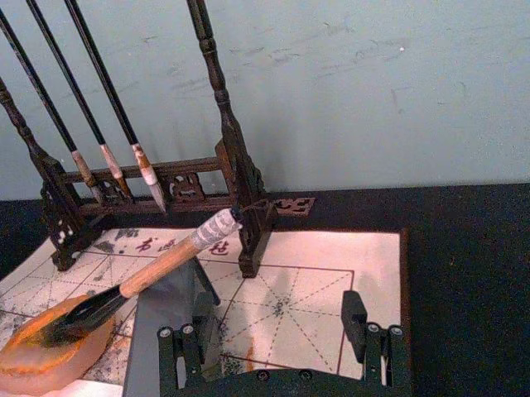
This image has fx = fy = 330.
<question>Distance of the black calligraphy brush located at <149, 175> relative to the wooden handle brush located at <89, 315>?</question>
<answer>14.0 centimeters.</answer>
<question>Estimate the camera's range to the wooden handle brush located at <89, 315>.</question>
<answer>24.9 centimeters.</answer>
